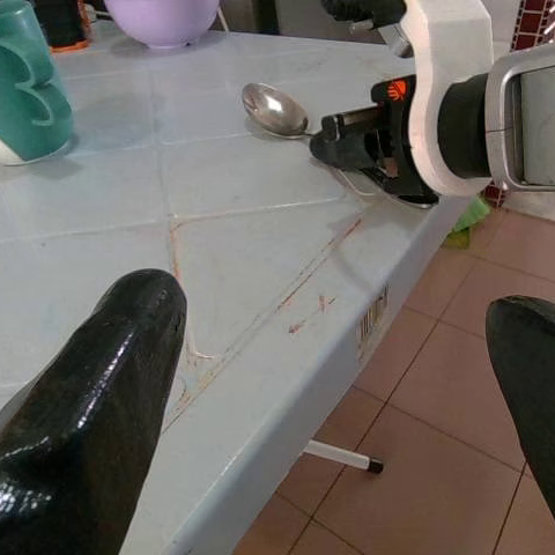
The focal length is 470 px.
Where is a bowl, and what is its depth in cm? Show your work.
Location: (164, 23)
Opposite edges: (117, 24), (211, 24)
Size in the image = 211 - 117 = 94 px
Real size: about 10.9 cm
Depth = focal length * real size / size in the image = 470 * 10.9 / 94 = 54.5 cm
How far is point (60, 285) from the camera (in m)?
0.232
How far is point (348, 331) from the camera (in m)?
0.200
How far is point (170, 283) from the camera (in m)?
0.095
